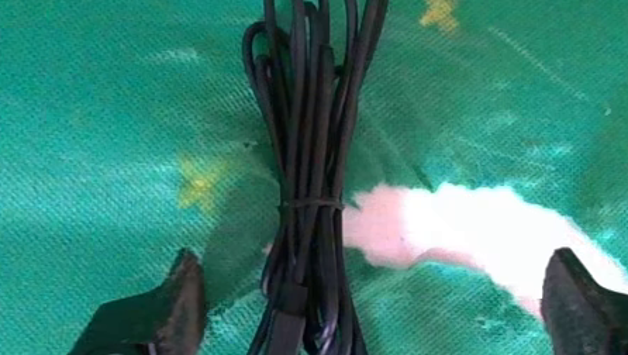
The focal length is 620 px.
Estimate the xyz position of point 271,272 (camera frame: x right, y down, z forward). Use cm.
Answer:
(-1.1, 2.5, 16.3)

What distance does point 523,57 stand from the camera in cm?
18.3

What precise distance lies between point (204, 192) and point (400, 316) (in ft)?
0.21

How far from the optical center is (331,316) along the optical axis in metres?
0.15

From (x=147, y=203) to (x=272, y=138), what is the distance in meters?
0.04

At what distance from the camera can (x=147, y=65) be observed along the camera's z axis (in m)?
0.17

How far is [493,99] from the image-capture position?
179 mm

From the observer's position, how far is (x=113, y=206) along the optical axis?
0.534 feet

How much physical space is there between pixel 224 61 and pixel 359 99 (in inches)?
1.52

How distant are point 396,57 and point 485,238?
0.06m

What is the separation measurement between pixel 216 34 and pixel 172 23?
1.2cm

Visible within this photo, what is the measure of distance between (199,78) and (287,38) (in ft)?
0.09

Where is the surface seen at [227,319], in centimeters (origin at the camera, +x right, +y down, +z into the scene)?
(-2.4, 3.9, 16.6)

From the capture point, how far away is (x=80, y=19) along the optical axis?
16.9cm

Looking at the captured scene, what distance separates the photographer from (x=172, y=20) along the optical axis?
6.80 inches

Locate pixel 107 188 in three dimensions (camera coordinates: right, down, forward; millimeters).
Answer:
(-54, 3, 163)

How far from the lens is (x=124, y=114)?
16.6cm

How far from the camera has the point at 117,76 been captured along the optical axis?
0.17 metres
